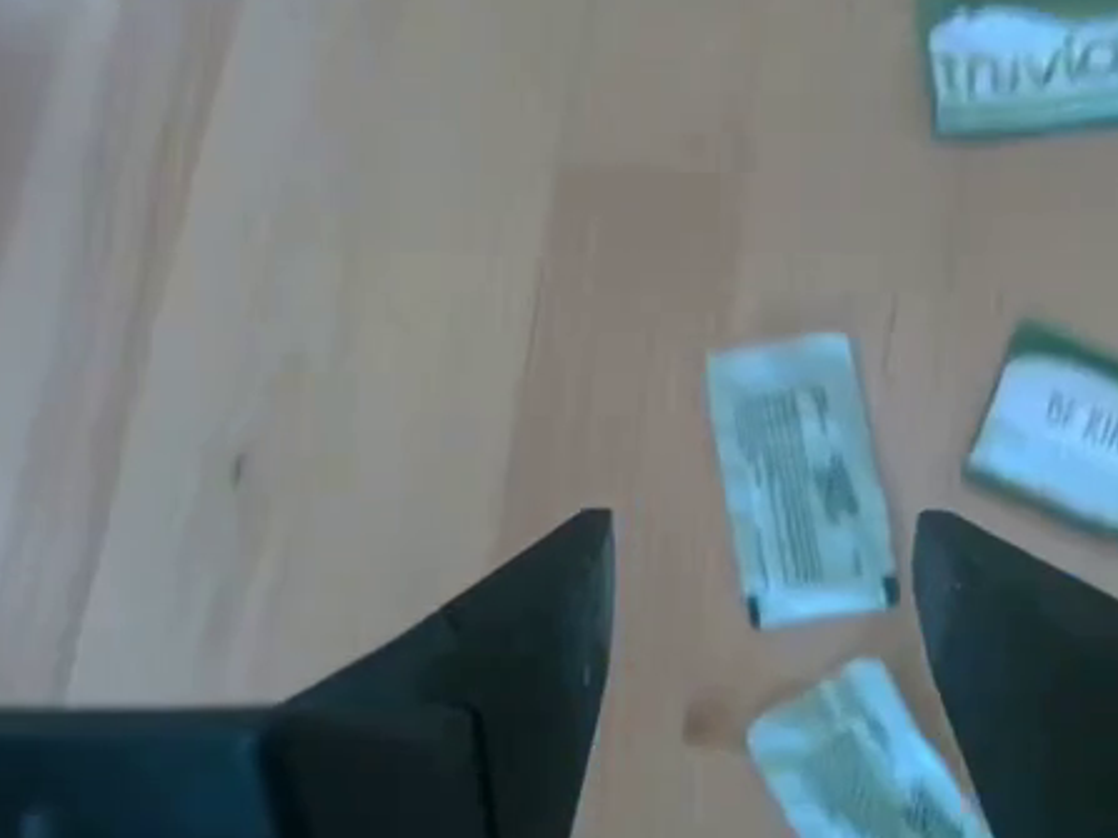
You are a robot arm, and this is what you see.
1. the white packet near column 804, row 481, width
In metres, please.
0.033 m.
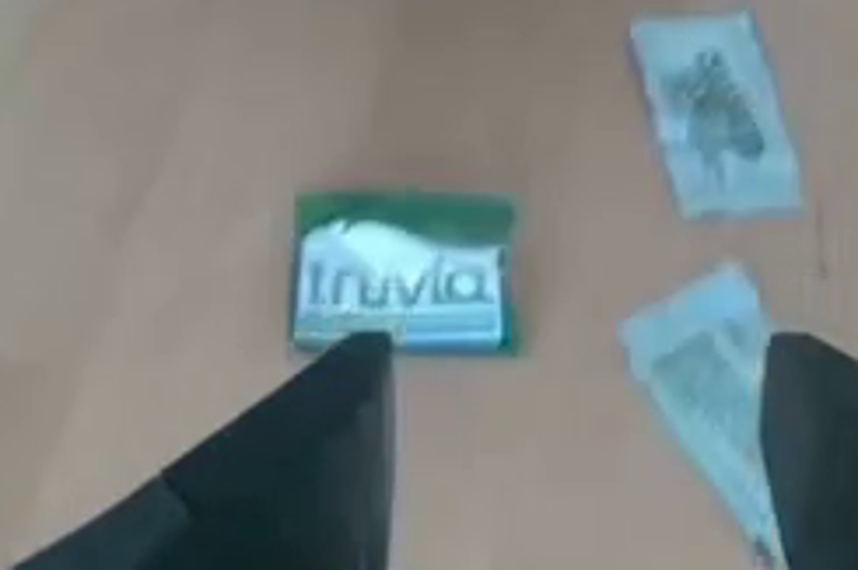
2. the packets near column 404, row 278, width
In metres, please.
0.049 m.
